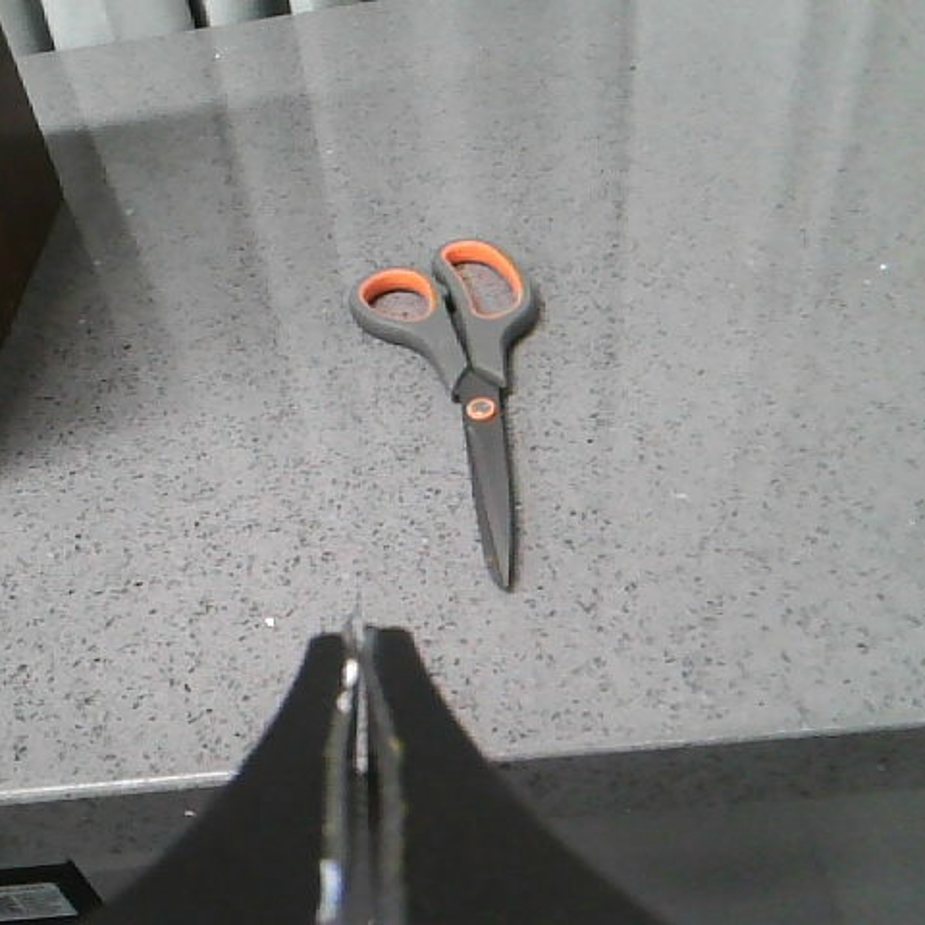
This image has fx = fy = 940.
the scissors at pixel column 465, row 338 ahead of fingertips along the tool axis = 0.282 m
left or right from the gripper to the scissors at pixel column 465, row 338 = right
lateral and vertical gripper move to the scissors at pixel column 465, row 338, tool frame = right 0.047 m / down 0.026 m
